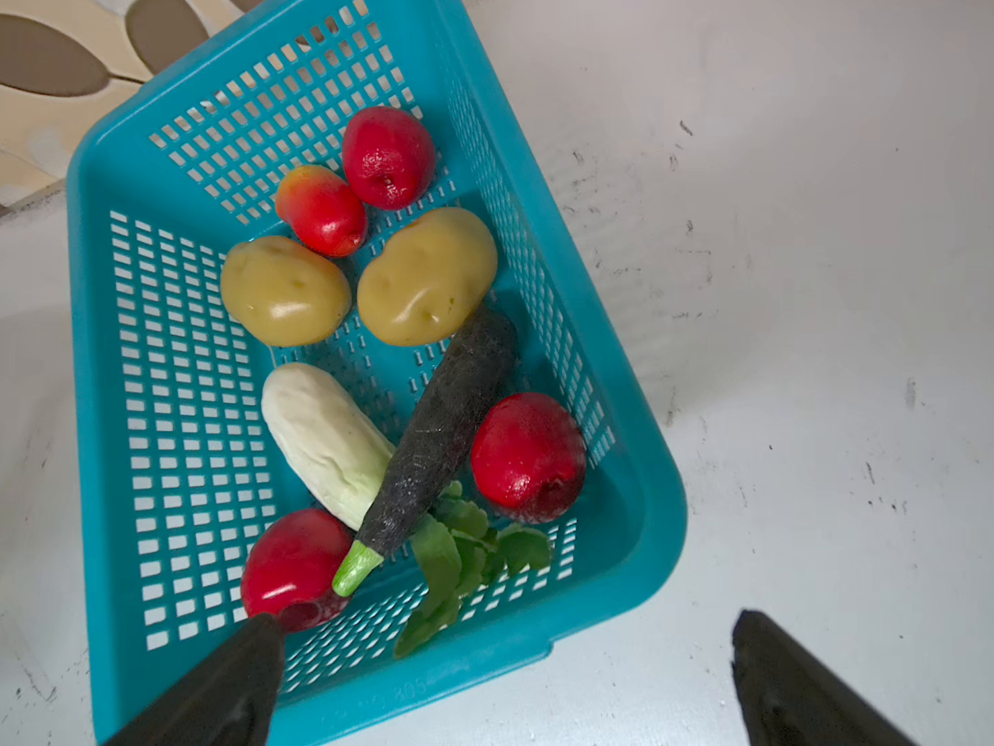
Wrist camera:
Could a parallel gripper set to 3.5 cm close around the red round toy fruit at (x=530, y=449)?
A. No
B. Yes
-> A. No
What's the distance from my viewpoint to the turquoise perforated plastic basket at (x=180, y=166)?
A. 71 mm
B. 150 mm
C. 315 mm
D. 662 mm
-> C. 315 mm
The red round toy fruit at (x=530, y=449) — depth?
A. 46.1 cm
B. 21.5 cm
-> B. 21.5 cm
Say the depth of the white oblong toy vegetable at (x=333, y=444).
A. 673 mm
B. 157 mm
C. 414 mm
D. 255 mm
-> D. 255 mm
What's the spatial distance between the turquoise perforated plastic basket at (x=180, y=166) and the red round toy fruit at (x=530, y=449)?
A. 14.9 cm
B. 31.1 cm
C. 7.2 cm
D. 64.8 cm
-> B. 31.1 cm
